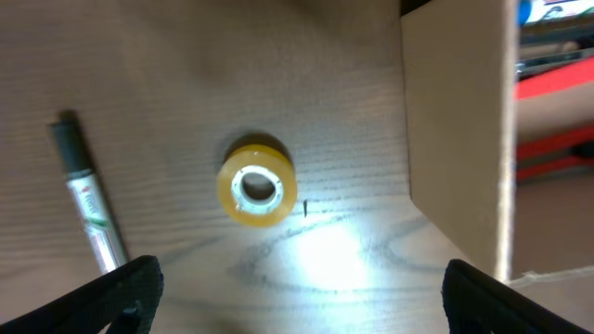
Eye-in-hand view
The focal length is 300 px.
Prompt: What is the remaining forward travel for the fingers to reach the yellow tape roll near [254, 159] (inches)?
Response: roughly 4.3 in

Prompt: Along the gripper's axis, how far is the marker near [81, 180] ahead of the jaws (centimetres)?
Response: roughly 10.5 cm

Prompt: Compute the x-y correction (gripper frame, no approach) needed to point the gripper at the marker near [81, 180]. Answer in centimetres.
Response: 14.5 cm to the left, 2.3 cm down

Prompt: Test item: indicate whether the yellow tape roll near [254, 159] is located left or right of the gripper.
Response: left

